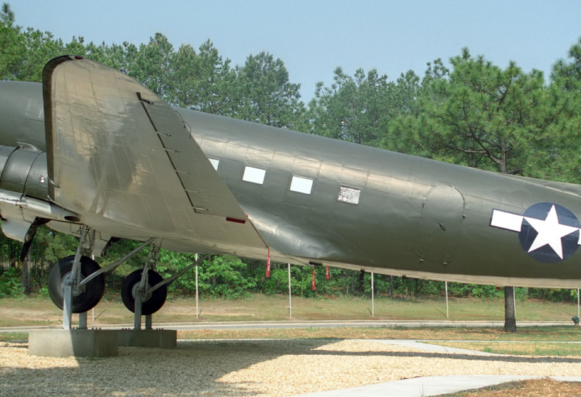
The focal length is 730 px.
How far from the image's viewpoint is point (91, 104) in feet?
36.4

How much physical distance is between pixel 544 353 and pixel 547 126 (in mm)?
15853

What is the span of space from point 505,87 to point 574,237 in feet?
61.9

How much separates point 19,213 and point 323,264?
6087 millimetres

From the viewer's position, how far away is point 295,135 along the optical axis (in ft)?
52.6

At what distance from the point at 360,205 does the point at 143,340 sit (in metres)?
6.07

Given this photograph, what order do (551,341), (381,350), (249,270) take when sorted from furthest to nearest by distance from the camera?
1. (249,270)
2. (551,341)
3. (381,350)

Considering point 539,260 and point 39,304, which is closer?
point 539,260

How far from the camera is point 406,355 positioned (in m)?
16.9

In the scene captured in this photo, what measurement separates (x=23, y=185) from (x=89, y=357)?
3516 millimetres

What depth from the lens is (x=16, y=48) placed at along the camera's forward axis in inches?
1757

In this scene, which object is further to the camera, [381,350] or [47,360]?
[381,350]

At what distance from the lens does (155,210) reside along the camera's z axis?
1357cm

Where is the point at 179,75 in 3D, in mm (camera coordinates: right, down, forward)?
(-10535, -11748, 70762)

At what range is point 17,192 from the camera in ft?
47.7

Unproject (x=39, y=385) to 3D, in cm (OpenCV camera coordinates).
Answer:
(-362, 273, 1112)

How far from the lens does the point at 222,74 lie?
7716cm

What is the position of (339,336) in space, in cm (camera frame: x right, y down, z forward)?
(163, 453, 2400)

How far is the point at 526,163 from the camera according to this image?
32.0 metres

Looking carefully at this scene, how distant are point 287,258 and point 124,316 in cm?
2072

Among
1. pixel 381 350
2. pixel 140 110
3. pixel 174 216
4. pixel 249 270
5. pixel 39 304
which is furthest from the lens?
pixel 249 270

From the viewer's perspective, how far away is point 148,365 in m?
13.8

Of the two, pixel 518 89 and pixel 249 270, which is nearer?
pixel 518 89
